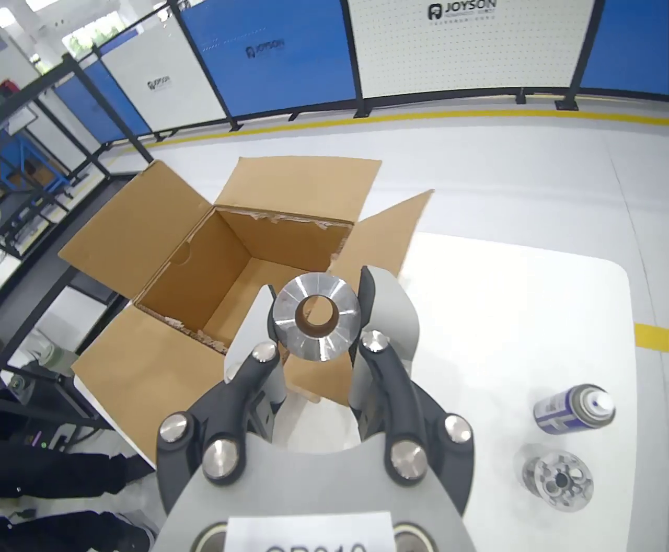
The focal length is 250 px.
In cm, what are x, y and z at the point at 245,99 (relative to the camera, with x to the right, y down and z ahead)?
(-83.7, -182.5, 249.0)

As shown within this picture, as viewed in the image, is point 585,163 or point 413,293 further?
point 585,163

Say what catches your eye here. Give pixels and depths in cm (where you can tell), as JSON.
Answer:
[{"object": "central bore", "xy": [319, 313]}, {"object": "blue spray can", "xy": [571, 407], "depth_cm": 24.4}, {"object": "holed metal hub", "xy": [560, 472], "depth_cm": 24.2}]

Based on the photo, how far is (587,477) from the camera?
0.23m

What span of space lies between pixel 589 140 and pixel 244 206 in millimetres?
2128

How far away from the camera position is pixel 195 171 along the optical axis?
7.881ft

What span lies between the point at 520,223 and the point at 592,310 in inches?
42.22

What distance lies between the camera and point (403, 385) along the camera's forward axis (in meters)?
0.07

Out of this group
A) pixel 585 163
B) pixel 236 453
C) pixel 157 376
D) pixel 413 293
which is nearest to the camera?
pixel 236 453

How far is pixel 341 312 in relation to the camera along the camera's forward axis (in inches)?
4.29

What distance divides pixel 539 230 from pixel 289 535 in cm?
154.5

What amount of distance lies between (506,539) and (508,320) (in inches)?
10.64

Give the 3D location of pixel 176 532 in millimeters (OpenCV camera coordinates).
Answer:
(-33, 56, 53)

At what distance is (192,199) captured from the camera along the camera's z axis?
1.560 ft

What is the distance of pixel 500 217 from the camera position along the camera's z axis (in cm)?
126.4

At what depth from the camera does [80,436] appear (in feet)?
4.03

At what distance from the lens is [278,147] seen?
7.390ft

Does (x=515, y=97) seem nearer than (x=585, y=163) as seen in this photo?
No
